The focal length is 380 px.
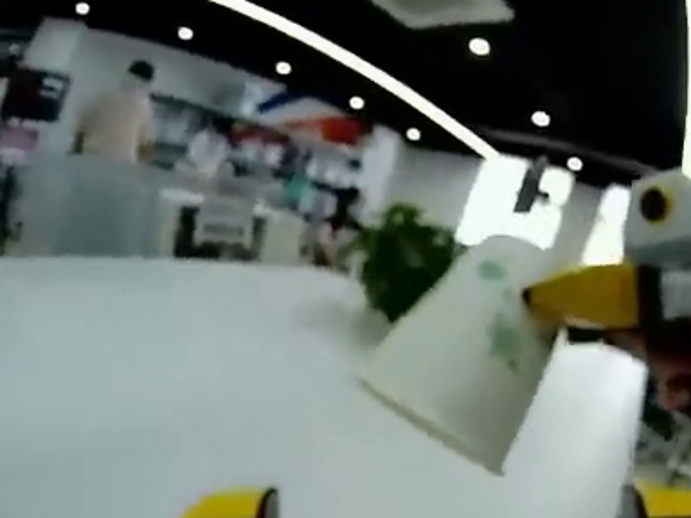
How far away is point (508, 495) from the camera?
0.373 meters

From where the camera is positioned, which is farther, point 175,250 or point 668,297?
point 175,250

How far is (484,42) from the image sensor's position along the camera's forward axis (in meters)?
2.605

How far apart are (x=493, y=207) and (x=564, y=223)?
110.8 cm

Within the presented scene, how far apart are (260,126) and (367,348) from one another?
198.62 inches

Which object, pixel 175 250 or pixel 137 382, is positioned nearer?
pixel 137 382

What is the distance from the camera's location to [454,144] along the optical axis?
19.812 ft

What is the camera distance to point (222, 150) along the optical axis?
472.7 centimetres

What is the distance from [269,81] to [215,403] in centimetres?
551.9

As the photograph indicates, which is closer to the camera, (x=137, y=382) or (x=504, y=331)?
(x=504, y=331)

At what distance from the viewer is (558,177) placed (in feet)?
16.225

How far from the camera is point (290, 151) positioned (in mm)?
3939

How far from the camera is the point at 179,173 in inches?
181.56

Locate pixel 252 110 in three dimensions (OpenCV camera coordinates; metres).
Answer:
(-1.401, -2.118, 5.096)

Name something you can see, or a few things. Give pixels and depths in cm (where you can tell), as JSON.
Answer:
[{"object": "potted plant", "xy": [405, 254], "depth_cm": 76.7}, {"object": "white table", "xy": [60, 409]}]

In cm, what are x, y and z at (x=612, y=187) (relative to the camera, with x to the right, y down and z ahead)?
(364.9, -118.1, 441.6)

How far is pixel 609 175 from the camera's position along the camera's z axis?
4.479 meters

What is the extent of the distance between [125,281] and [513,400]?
897mm
